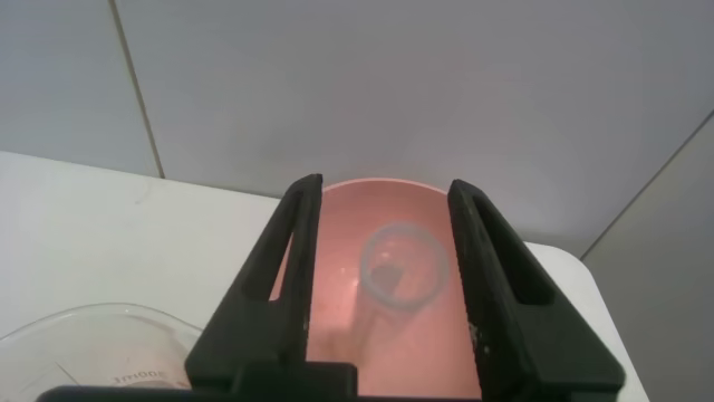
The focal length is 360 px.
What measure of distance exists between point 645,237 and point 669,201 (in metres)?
0.042

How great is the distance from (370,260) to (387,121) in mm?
102

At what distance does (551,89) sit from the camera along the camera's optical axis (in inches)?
9.40

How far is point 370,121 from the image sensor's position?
0.879 ft

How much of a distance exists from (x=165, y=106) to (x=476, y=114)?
0.232 meters

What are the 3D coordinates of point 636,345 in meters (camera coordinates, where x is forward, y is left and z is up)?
(0.347, -0.273, -0.136)

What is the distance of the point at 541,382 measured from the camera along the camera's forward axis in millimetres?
62

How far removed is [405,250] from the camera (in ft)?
0.848

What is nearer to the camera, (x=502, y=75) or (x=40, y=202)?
(x=502, y=75)

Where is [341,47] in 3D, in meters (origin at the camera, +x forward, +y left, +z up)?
(0.234, 0.008, 0.102)

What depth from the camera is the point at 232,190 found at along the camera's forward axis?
1.075ft

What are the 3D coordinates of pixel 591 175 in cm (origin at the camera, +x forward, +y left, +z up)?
(28.1, -18.5, 2.3)

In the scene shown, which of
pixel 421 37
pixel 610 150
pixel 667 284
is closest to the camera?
pixel 421 37

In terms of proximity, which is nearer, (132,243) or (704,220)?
(132,243)

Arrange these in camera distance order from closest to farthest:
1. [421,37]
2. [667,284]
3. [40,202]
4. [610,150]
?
[421,37], [610,150], [40,202], [667,284]

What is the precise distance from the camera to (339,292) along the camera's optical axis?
0.244 m

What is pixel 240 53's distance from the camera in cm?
24.3

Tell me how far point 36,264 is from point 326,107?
22.9 cm

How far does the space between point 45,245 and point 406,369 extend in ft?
0.879

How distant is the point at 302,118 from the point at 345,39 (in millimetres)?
67

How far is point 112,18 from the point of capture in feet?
0.771

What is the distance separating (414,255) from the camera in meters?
0.257
